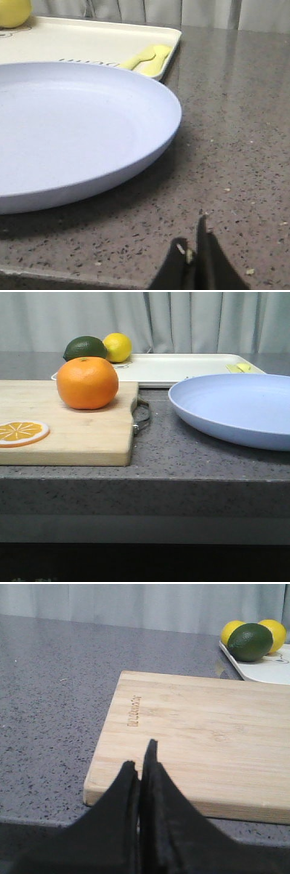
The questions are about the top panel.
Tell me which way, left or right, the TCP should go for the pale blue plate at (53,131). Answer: Left.
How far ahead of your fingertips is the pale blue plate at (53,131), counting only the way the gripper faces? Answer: 194mm.
